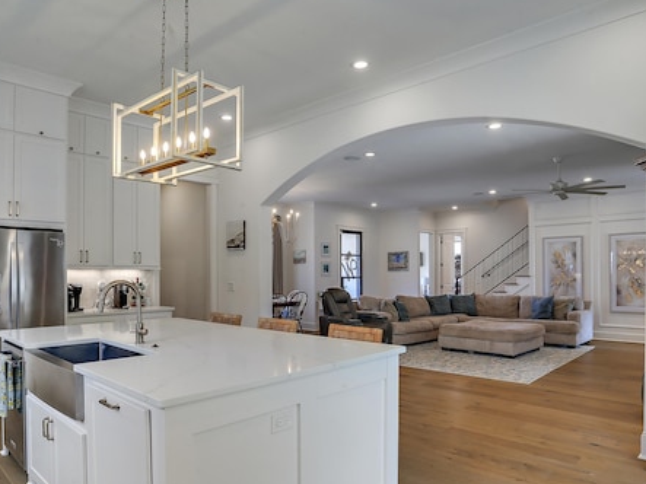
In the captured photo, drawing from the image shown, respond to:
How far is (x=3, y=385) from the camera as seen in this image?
2723 millimetres

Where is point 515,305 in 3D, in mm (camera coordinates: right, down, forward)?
(3777, 1271, 9484)

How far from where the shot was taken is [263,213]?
5820mm

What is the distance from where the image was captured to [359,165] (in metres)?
7.41

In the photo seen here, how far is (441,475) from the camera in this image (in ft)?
9.54

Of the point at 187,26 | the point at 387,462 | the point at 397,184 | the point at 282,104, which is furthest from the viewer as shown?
the point at 397,184

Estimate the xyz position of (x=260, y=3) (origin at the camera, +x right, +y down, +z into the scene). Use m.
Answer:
(-0.42, -1.58, 3.19)

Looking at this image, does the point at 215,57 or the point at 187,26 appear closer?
the point at 187,26

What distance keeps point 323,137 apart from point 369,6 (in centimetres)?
192

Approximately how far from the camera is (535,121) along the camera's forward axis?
145 inches

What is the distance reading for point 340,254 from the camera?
1170 centimetres

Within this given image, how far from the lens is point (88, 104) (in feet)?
16.1

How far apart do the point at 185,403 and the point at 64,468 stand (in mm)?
1135

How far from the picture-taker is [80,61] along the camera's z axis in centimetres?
395

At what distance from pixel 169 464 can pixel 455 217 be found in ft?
41.0

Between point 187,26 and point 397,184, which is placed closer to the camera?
point 187,26

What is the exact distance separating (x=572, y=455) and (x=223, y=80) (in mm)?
4151

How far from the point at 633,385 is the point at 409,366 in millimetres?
2530

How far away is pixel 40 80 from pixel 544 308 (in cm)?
851

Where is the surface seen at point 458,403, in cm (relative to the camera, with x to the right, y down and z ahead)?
(132, 158, 461)

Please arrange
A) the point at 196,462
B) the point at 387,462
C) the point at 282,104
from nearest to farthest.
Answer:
1. the point at 196,462
2. the point at 387,462
3. the point at 282,104

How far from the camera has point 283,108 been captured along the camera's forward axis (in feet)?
17.1
